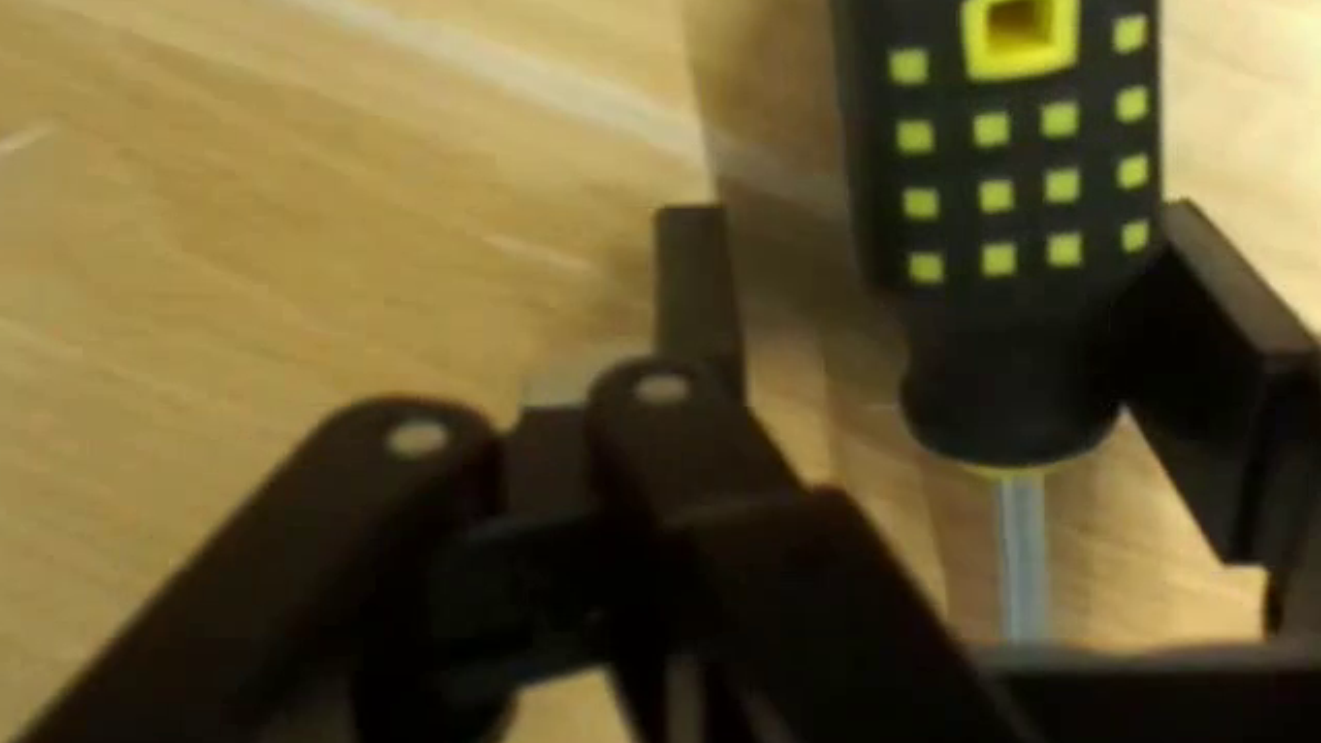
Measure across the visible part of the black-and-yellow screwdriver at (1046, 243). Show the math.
Real size ≈ 3.1 cm
Opposite edges: (861, 262), (1155, 233)
Size in pixels = √((1155 − 861)² + (262 − 233)²) = 295 px
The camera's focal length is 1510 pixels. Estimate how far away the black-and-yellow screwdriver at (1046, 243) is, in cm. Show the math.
Depth = focal length × real size ÷ size in pixels = 1510 × 3.1 ÷ 295 = 15.9 cm
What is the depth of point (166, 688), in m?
0.09
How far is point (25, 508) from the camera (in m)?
0.20
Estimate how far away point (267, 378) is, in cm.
19.9
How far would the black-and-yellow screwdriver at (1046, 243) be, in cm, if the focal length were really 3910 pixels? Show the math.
Depth = focal length × real size ÷ size in pixels = 3910 × 3.1 ÷ 295 = 41.1 cm
